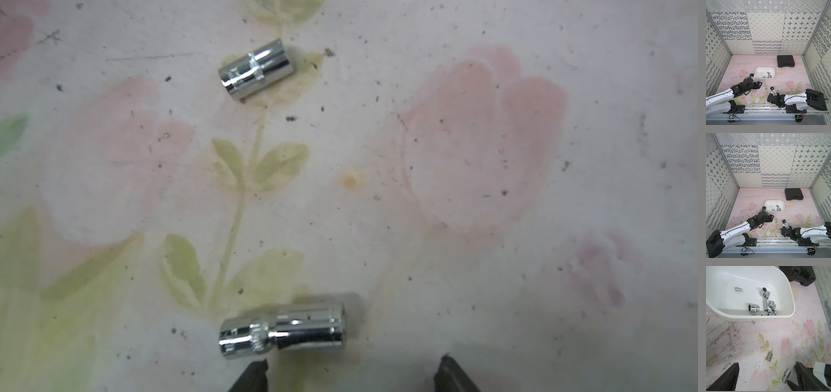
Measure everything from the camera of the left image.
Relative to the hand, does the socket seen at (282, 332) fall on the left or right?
left
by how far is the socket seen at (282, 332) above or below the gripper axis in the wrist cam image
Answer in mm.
up: 8
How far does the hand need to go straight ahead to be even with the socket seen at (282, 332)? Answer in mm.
10
